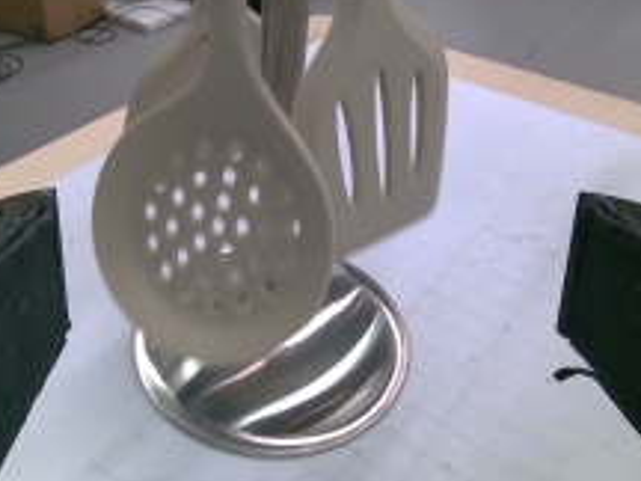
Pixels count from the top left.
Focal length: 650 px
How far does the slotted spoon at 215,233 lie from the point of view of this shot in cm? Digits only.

22.6

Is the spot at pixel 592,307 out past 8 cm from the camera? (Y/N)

Y

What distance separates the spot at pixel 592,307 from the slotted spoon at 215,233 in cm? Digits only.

14.8

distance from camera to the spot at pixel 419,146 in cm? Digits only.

24.2

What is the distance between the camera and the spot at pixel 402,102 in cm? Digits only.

22.9

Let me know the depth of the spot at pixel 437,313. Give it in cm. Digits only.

38.1

